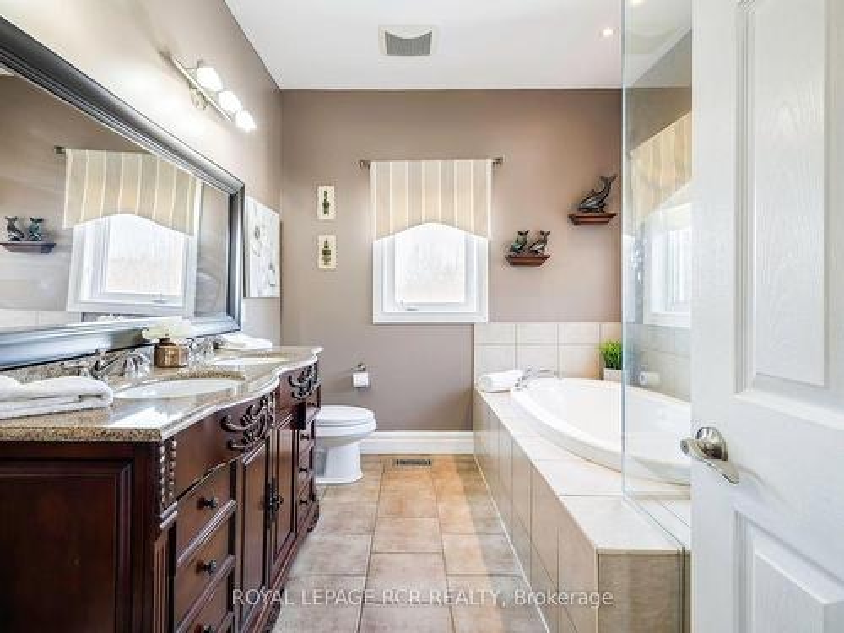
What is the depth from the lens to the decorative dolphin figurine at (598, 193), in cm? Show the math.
Opposite edges: (577, 210), (616, 175)
Real span parallel to the image plane ≈ 38.1 cm
Span in the image = √((616 − 577)² + (210 − 175)²) = 52 px
Focal length ≈ 440 px
Distance = focal length × real span / span in the image = 440 × 38.1 / 52 = 322.4 cm
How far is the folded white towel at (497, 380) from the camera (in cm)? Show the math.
Opposite edges: (476, 384), (523, 376)
Real span parallel to the image plane ≈ 32.3 cm
Span in the image = √((523 − 476)² + (384 − 376)²) = 48 px
Distance = focal length × real span / span in the image = 440 × 32.3 / 48 = 296.1 cm
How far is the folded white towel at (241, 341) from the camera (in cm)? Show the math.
Opposite edges: (217, 340), (273, 343)
Real span parallel to the image plane ≈ 27.6 cm
Span in the image = √((273 − 217)² + (343 − 340)²) = 56 px
Distance = focal length × real span / span in the image = 440 × 27.6 / 56 = 216.9 cm
